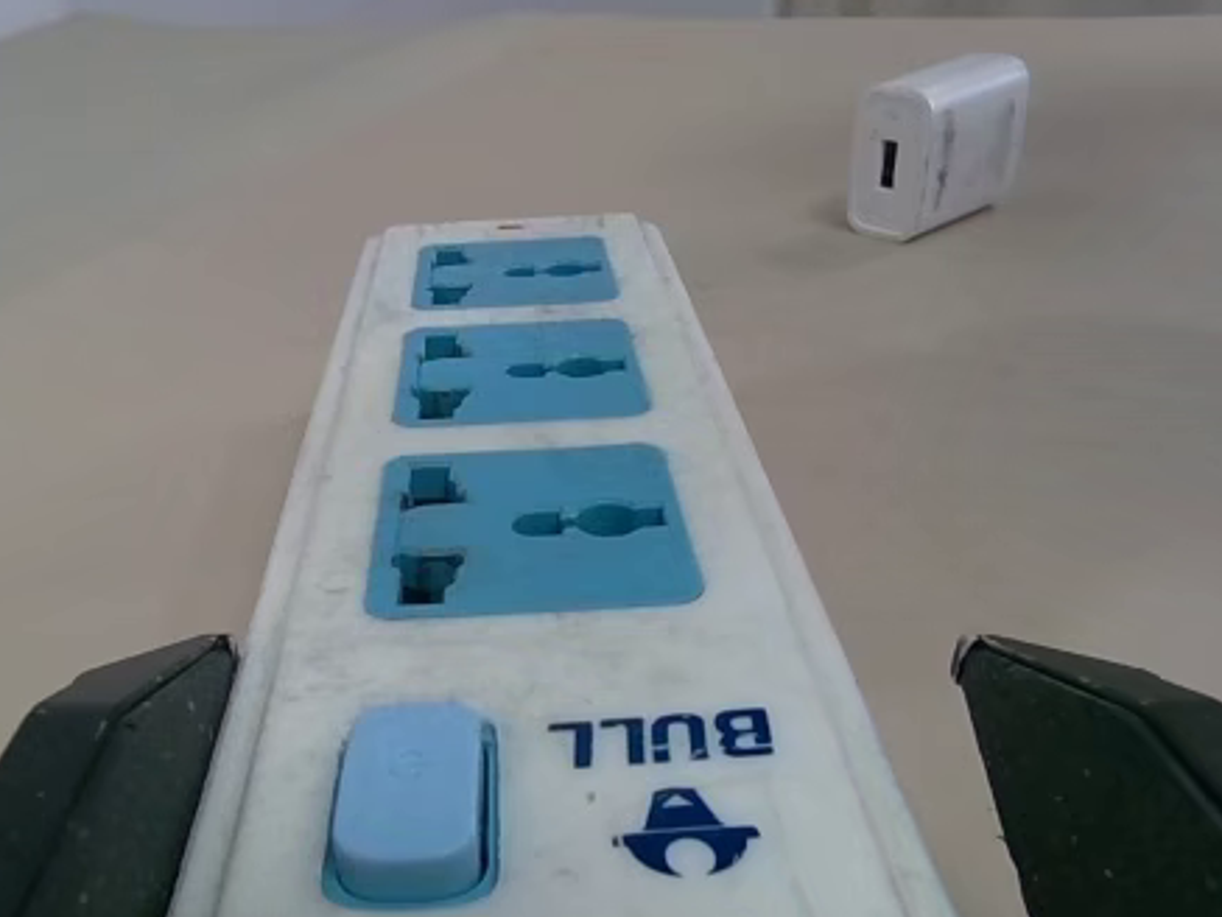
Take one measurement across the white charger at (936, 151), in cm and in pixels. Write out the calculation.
Actual size ≈ 4.3 cm
Edges: (926, 234), (948, 62)
Apparent size = √((948 − 926)² + (234 − 62)²) = 173 px
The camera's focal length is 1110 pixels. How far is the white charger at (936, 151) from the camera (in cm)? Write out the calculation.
Distance from the camera = focal length × actual size ÷ apparent size = 1110 × 4.3 ÷ 173 = 27.6 cm
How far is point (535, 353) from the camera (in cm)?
15.0
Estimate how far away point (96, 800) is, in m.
0.072
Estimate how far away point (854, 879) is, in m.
0.074
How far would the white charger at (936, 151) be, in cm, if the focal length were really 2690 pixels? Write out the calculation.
Distance from the camera = focal length × actual size ÷ apparent size = 2690 × 4.3 ÷ 173 = 66.9 cm
